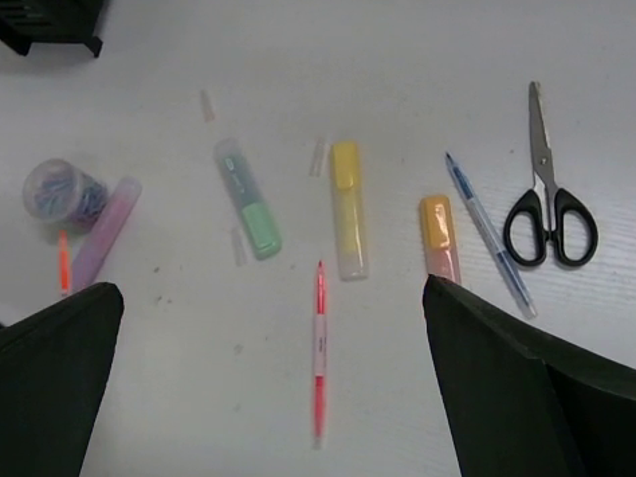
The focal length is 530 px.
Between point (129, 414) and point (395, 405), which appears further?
point (129, 414)

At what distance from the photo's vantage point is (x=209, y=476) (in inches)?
16.72

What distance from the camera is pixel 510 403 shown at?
0.309 ft

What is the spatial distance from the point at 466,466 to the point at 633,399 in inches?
2.35

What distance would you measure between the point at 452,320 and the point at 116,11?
57.7 cm

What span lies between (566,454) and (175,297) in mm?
426

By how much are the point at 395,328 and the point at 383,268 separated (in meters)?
0.05

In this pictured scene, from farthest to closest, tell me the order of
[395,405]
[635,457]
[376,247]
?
1. [376,247]
2. [395,405]
3. [635,457]

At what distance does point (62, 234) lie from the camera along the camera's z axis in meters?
0.51

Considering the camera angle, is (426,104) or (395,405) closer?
(395,405)

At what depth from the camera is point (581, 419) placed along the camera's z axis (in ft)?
0.23

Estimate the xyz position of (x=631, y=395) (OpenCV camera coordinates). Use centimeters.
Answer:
(4.0, 2.0, 7.0)

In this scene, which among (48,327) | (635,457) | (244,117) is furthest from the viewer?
(244,117)

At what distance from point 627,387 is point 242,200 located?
41.0 cm

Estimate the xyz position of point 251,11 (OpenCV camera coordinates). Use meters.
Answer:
(-0.067, -0.230, 0.526)

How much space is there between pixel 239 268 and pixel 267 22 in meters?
0.25

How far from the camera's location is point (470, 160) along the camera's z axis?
442 millimetres

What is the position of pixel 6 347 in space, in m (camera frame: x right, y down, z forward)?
(-0.056, 0.020, 0.093)

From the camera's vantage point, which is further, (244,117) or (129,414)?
(244,117)

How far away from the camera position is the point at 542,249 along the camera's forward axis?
1.329 ft

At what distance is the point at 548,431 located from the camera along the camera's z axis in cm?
8.0

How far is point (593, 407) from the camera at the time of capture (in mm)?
68

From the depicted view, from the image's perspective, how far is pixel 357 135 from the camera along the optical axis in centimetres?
46.9
